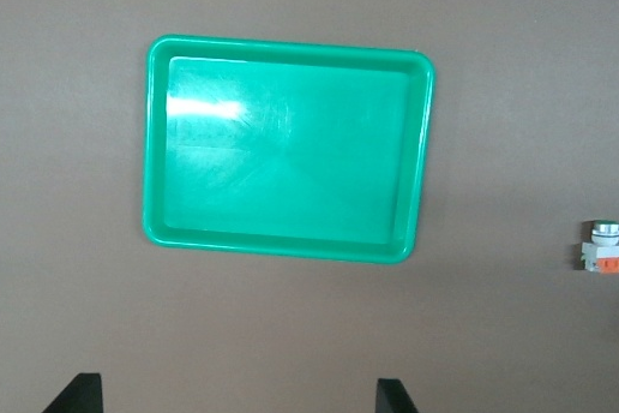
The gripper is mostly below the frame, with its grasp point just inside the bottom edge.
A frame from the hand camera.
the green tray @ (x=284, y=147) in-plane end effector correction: 2.9 cm right, 12.8 cm up.
